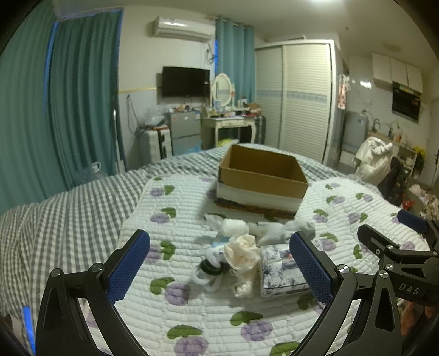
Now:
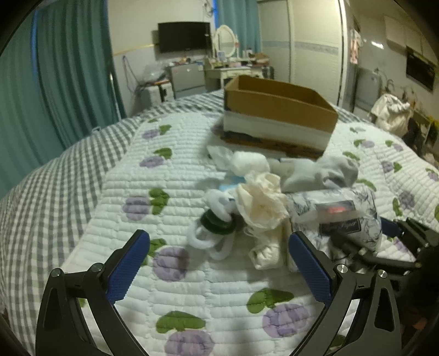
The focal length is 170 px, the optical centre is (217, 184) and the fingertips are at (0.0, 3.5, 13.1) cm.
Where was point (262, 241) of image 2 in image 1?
[241, 279]
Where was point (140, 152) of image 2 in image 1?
[149, 208]
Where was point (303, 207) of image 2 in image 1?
[272, 254]
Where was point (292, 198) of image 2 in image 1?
[265, 248]
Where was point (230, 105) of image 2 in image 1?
[223, 179]
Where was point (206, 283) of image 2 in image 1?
[202, 307]
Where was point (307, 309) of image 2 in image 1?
[272, 324]
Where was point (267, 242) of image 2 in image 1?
[244, 280]
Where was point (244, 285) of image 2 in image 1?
[228, 308]
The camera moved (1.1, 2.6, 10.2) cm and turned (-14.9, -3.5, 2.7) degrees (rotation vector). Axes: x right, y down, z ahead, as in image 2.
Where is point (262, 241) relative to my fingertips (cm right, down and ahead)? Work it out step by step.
In image 1: (241, 279)
Lens distortion: too large to triangulate
Depth by eye ≈ 16.5 cm
Right of the camera ≈ 4.7 cm
Down from the camera ≈ 6.0 cm
Offset = (right, down, depth) − fingertips = (4.7, 6.0, 16.5) − (0.0, 3.5, 13.1) = (4.7, 2.5, 3.4) cm
Between the fingers? no
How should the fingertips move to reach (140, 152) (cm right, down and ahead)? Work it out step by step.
In image 1: (149, 208)
Lens distortion: too large to triangulate
Depth by eye ≈ 32.1 cm
Right of the camera ≈ -16.0 cm
Down from the camera ≈ -6.5 cm
Offset = (right, down, depth) − fingertips = (-16.0, -6.5, 32.1) − (0.0, 3.5, 13.1) = (-16.0, -10.0, 19.0) cm
Between the fingers? no
